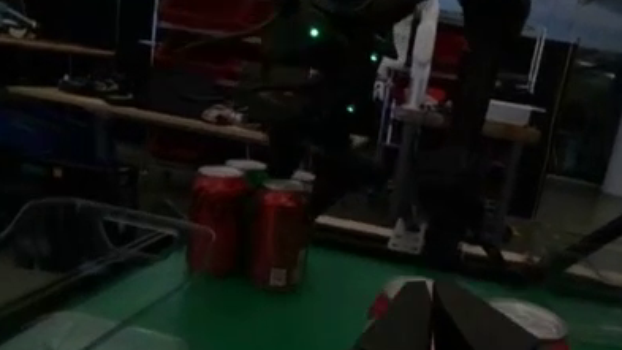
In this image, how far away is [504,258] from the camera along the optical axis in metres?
0.775

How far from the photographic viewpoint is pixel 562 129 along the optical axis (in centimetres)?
418.1

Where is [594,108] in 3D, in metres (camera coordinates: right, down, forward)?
(2.365, -0.565, 4.062)

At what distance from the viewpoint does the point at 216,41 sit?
3.786 m

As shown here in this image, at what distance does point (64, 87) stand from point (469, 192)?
2.866 metres

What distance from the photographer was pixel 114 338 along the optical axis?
469 mm

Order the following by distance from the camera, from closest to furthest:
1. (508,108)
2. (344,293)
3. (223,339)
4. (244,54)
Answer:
1. (223,339)
2. (344,293)
3. (508,108)
4. (244,54)

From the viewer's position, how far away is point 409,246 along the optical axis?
2.560ft

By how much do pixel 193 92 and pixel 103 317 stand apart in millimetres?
2510

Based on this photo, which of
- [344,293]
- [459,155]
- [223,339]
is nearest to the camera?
[223,339]

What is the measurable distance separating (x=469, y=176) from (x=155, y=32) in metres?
3.572

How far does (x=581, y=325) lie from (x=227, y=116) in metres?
2.318

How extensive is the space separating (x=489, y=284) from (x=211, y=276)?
386 millimetres

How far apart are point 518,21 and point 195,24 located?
3421mm

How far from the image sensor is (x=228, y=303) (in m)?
0.565

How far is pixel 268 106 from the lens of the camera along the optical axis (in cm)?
52.8

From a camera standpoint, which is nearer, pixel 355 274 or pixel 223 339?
pixel 223 339

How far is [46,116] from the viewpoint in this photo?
3037 millimetres

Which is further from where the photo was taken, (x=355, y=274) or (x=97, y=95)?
(x=97, y=95)

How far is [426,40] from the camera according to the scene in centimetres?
270.6

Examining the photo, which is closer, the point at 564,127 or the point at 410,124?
the point at 410,124

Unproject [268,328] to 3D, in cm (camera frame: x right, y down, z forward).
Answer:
(-4.2, 15.5, 51.7)

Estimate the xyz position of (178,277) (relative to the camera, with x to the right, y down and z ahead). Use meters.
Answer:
(-0.152, 0.120, 0.611)
